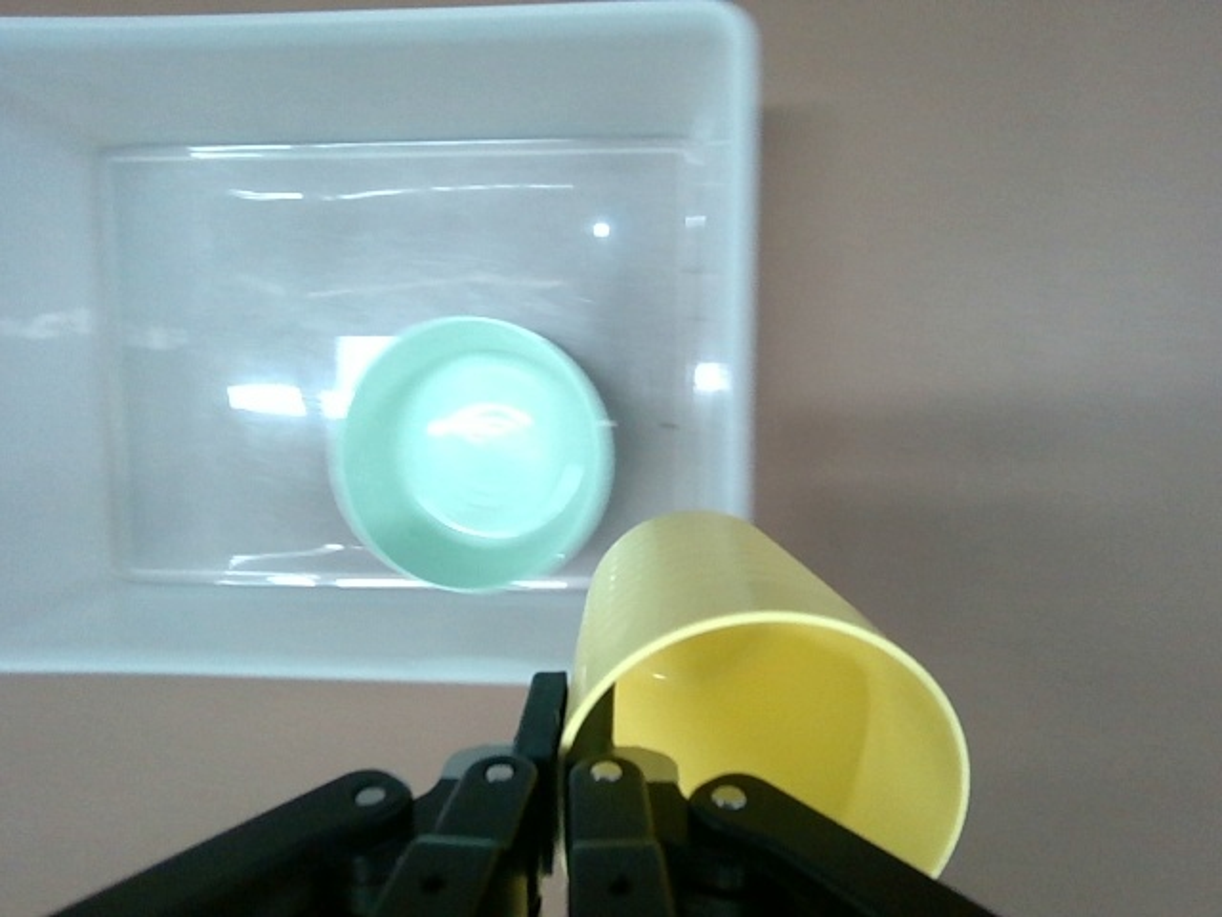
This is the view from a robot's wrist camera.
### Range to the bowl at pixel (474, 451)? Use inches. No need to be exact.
14 in

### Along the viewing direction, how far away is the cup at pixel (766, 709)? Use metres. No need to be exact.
0.21 m

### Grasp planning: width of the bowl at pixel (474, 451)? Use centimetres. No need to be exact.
13 cm

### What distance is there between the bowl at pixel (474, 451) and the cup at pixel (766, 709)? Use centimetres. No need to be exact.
21 cm

